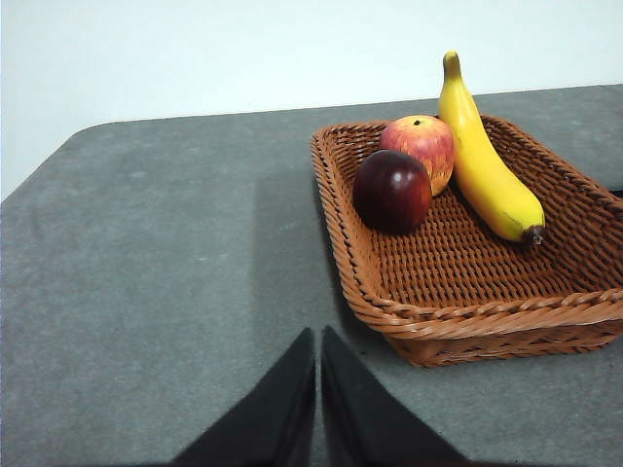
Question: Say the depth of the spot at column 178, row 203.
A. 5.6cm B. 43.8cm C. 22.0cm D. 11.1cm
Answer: B. 43.8cm

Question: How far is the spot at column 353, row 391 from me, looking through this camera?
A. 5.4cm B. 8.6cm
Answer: B. 8.6cm

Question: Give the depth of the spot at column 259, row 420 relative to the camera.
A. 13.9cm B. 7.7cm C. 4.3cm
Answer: B. 7.7cm

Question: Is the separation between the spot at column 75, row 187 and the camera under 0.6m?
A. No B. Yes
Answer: B. Yes

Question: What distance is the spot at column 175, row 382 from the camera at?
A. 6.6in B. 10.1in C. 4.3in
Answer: B. 10.1in

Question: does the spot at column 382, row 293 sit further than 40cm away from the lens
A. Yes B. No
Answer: B. No

